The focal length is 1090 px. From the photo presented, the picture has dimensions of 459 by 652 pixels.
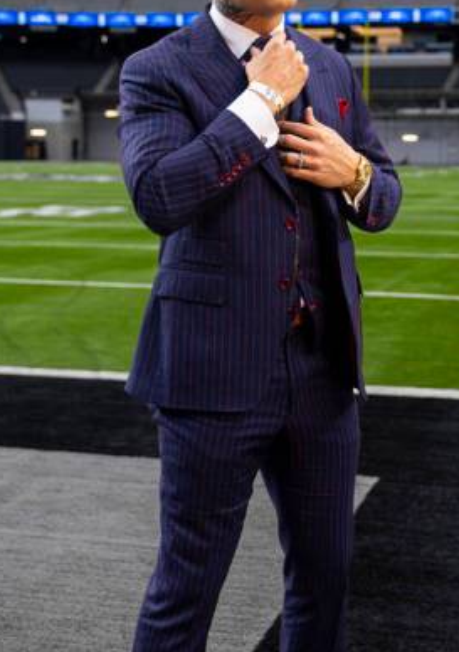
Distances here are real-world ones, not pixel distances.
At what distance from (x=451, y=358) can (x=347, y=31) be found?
5621 centimetres

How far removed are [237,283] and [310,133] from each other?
1.13ft

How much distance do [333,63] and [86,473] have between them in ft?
9.14

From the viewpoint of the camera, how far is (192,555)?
2.34 metres

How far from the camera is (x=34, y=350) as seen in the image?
756 centimetres

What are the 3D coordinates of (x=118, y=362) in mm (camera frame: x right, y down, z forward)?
(-718, 230, 7169)

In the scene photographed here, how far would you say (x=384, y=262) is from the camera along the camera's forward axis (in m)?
12.4

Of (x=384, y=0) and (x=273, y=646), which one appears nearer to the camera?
(x=273, y=646)

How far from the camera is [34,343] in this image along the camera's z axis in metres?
7.80

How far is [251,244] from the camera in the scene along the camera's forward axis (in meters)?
2.28

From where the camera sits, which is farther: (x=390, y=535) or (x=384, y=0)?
(x=384, y=0)

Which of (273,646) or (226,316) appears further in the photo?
(273,646)

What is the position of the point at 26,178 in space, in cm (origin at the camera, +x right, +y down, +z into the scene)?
(-597, -434, 3222)

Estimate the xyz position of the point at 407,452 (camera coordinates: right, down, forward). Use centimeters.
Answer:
(83, 59, 514)

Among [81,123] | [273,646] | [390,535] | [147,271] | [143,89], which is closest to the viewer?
[143,89]

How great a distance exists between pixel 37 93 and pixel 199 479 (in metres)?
57.7

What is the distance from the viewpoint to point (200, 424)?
2312mm

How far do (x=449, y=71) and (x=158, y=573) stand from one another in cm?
5726

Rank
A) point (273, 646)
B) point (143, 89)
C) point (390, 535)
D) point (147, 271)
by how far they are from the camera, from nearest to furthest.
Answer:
point (143, 89)
point (273, 646)
point (390, 535)
point (147, 271)

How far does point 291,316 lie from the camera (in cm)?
234

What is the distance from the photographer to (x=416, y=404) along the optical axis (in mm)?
6067

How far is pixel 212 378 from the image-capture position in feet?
7.50

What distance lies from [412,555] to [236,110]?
7.37ft
